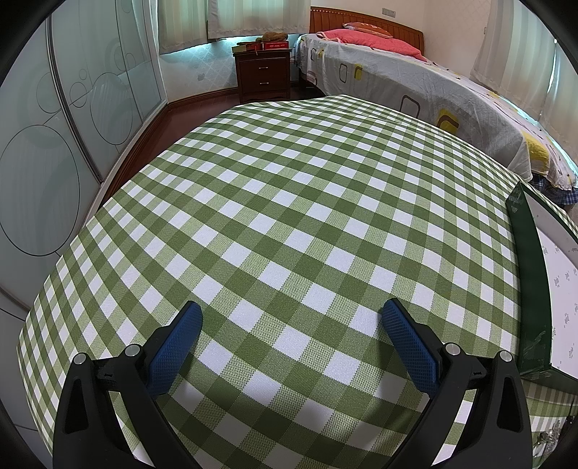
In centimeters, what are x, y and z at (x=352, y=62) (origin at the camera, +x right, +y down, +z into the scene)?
(29.8, -87.8, 79.7)

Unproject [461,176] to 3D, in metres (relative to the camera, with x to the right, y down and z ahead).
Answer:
(0.198, -0.075, 0.193)

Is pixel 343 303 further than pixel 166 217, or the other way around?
pixel 166 217

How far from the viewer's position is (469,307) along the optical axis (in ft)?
0.354

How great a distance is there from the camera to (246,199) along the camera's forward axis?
0.535ft

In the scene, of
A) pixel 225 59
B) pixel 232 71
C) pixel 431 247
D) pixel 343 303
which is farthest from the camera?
pixel 232 71

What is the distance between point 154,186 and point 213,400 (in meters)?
0.188

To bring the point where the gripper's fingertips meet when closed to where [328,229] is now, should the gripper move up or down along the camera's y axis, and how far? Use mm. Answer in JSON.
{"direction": "up", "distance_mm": 42}

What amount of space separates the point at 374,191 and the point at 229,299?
0.448 ft

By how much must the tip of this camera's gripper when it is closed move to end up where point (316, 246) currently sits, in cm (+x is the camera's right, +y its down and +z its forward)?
(1.6, -3.1, 0.8)

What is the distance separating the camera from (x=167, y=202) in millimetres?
165

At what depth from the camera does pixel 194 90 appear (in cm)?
166.8

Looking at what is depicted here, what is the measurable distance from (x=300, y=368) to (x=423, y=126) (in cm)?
36.6

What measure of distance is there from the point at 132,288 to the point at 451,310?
21.0cm

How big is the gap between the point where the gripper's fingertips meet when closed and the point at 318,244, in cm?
3.7

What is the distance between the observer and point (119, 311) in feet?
0.355

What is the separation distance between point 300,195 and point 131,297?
0.471ft

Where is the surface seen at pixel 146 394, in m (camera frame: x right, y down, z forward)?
(-0.044, 0.047, 0.044)

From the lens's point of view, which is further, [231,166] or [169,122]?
[169,122]

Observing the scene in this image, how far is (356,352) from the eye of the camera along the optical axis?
9.9cm

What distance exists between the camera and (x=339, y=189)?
170mm

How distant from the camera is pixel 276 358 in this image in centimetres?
9.9

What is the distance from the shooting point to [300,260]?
0.434 feet

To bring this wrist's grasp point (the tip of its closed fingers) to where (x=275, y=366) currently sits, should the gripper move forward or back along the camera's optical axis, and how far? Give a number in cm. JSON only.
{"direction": "back", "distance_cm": 3.4}

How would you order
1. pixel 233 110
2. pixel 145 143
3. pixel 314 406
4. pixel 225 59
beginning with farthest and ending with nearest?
1. pixel 225 59
2. pixel 145 143
3. pixel 233 110
4. pixel 314 406

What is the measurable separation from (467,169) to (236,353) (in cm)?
30.8

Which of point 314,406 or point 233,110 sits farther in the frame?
point 233,110
